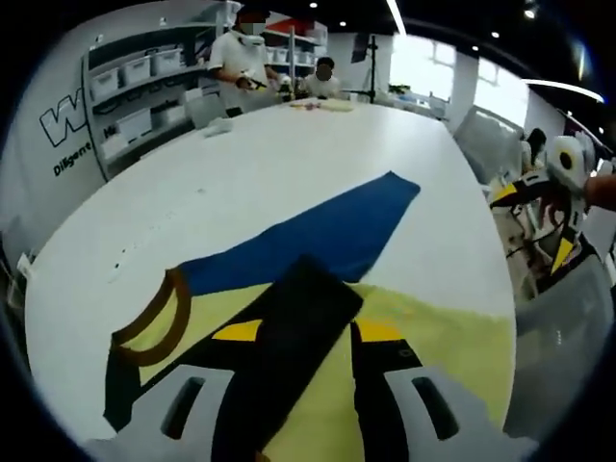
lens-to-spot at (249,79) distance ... 963 millimeters
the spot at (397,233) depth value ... 287 millimeters
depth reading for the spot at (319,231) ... 283 millimeters
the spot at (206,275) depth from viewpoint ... 218 millimeters
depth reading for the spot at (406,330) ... 177 millimeters
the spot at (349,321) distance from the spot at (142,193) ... 543 millimeters
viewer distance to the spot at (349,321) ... 188 millimeters
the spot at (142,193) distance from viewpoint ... 385 millimeters
